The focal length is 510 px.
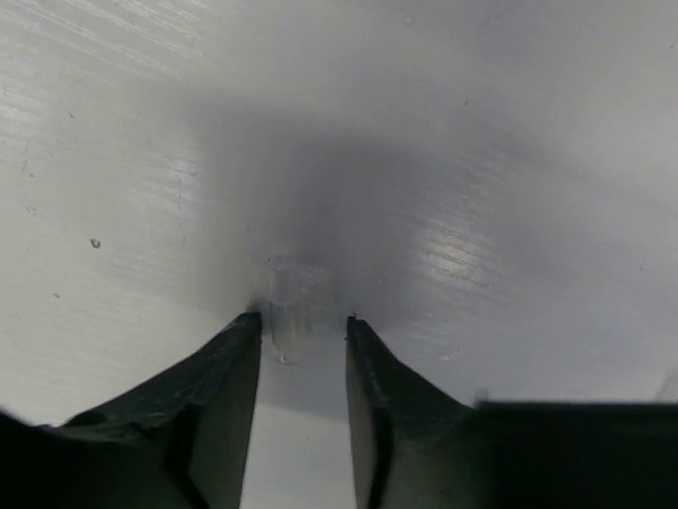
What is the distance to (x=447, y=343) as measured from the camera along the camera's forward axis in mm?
158

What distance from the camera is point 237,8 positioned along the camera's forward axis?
0.102 meters

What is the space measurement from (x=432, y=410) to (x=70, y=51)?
0.327ft

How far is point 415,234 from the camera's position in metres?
0.135

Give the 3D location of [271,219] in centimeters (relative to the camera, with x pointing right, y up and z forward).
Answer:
(-1.7, 0.9, 13.0)

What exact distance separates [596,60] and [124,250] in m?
0.121

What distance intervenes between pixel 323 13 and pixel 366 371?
72 mm

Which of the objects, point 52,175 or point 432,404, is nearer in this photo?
point 432,404

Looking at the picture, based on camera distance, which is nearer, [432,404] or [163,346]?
[432,404]

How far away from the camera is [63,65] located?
0.106 meters

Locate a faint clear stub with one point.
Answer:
(294,301)

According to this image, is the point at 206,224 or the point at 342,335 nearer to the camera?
the point at 206,224

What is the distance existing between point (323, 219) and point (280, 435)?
89 millimetres

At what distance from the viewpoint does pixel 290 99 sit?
4.46 inches

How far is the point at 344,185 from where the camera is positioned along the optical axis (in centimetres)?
12.6

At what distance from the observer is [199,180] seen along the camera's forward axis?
12.2 cm

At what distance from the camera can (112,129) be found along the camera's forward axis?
114 millimetres

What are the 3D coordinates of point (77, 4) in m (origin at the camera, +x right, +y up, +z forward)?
(-0.052, 0.049, 0.100)
